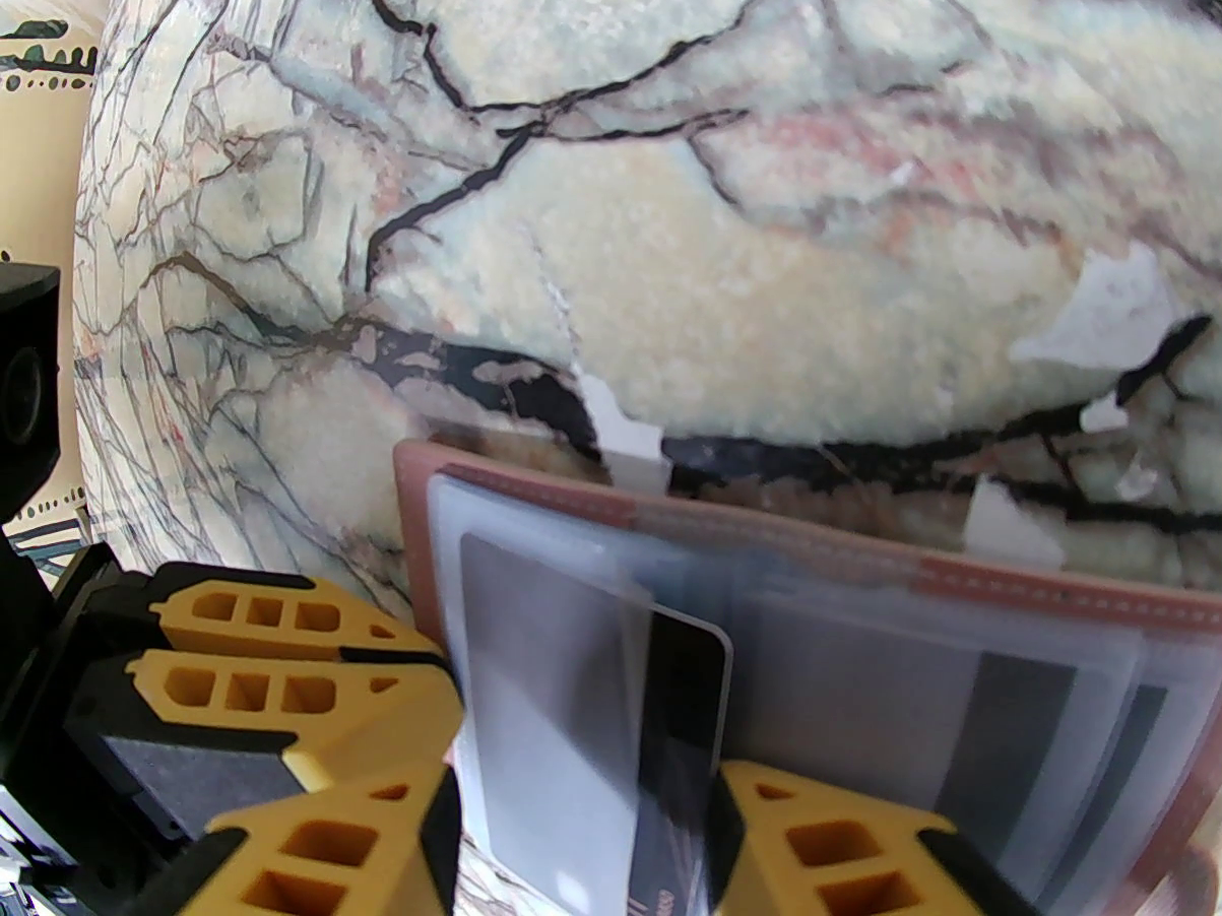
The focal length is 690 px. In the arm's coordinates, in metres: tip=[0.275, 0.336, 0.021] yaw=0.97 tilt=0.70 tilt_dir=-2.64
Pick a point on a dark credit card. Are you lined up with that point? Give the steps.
Dark credit card: pixel (686, 690)
Where the gripper would land if it went straight down: (666, 691)
Offset right in the picture ≈ 0.003 m
Offset up in the picture ≈ 0.002 m
Picture right, in the arm's axes = (cos(yaw), sin(yaw)) = (cos(0.97), sin(0.97)) = (0.565, 0.825)
Picture up, in the arm's axes = (-sin(yaw), cos(yaw)) = (-0.825, 0.565)
Move = offset right × picture right + offset up × picture up = 0.003 × (0.565, 0.825) + 0.002 × (-0.825, 0.565) = (0.000, 0.004) m
Goal = tip + move = (0.275, 0.336) + (0.000, 0.004) = (0.275, 0.340) m
Distance to move = √(0.000² + 0.004²) = 0.004 m
Lined up (within 0.02 m)? 0.004 < 0.02, so yes
